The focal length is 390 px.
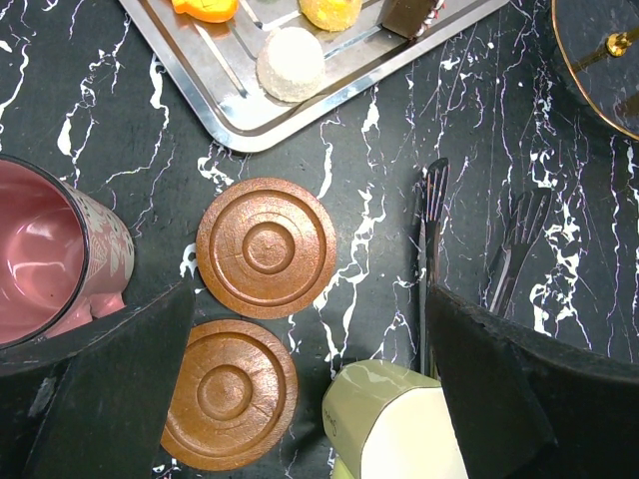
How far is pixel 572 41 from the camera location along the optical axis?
1.339ft

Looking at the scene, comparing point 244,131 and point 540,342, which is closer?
point 540,342

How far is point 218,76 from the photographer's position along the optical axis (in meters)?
0.312

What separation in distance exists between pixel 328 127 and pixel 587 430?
30.1 centimetres

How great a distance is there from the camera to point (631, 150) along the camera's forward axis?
418mm

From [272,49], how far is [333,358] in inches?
9.78

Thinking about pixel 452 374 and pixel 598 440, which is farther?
pixel 452 374

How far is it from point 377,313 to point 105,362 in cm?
26.9

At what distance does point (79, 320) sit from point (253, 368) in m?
0.143

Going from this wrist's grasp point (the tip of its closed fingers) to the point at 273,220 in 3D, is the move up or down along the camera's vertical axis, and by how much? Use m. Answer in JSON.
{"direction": "up", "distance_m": 0.036}

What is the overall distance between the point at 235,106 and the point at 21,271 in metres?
0.194

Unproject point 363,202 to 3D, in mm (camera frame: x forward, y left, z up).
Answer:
(336, -44, 34)

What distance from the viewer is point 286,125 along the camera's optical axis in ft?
1.034

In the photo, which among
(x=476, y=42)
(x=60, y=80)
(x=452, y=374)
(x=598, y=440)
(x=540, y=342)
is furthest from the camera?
(x=476, y=42)

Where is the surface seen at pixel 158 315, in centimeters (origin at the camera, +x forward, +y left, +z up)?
(11.5, 4.6, -2.2)

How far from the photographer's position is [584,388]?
0.063m

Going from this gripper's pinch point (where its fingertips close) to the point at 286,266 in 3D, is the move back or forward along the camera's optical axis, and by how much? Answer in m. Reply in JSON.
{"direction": "forward", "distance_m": 0.160}

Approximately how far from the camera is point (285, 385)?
0.978 feet

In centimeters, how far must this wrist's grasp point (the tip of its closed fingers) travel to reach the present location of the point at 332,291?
17.7

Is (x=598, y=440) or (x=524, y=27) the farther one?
(x=524, y=27)

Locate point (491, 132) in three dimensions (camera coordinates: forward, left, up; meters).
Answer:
(0.374, -0.173, 0.106)

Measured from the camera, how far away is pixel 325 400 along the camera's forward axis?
0.284 metres

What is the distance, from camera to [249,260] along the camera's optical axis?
303 millimetres

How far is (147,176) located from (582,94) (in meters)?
0.389

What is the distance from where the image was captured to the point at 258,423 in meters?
0.293

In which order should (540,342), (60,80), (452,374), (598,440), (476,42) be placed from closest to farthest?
(598,440) → (540,342) → (452,374) → (60,80) → (476,42)

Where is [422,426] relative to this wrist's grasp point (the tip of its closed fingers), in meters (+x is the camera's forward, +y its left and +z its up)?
(0.064, -0.062, -0.082)
